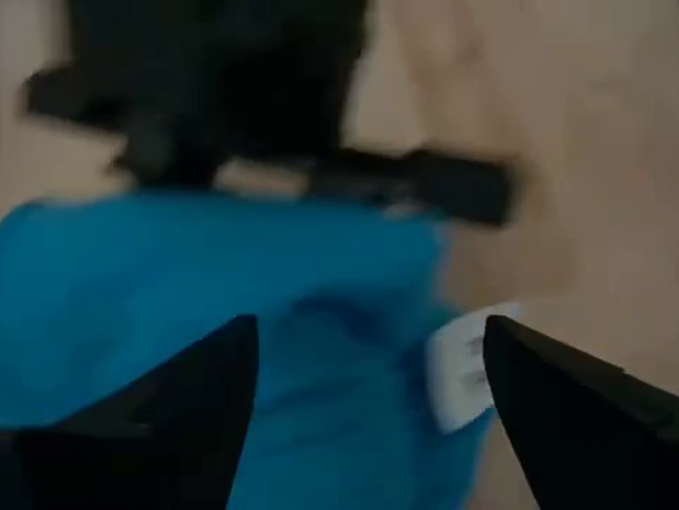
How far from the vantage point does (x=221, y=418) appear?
79mm

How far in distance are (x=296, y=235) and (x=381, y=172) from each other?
0.113ft

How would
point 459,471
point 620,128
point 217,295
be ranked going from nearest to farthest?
1. point 217,295
2. point 459,471
3. point 620,128

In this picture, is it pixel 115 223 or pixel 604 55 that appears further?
pixel 604 55

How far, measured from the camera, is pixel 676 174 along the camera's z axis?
246 millimetres

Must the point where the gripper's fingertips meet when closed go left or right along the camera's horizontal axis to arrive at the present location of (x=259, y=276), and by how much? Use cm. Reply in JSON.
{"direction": "left", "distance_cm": 3.3}

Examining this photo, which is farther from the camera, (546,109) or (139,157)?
(546,109)

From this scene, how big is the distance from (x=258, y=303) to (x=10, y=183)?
0.671 ft

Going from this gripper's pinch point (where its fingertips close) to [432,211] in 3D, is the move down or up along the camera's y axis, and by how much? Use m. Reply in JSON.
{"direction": "up", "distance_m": 0.033}

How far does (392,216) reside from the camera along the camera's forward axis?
0.14 meters

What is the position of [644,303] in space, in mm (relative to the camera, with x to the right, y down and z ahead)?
(143, 23, 212)

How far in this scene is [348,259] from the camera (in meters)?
0.13

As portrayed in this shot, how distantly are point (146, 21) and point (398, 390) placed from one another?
0.15 m

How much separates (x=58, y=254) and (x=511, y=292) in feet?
0.60

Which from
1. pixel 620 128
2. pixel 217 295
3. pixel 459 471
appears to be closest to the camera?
pixel 217 295

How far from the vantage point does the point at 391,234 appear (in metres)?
0.13

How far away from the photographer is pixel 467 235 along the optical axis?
23.0 centimetres

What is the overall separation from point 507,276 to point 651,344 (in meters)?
0.07

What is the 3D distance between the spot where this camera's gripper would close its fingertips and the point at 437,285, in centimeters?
11.4

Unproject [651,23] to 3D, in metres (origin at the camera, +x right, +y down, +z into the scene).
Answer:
(0.207, -0.153, 0.301)

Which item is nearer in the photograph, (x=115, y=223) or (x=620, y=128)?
(x=115, y=223)

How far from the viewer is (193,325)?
0.13 metres

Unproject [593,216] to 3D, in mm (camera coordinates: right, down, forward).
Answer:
(131, -20, 235)

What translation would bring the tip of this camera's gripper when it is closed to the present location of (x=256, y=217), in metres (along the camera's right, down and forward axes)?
(-0.034, -0.031, 0.023)

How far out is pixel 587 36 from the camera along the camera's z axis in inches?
11.67

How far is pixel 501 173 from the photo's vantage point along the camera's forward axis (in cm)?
13.0

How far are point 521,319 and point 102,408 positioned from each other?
18.8cm
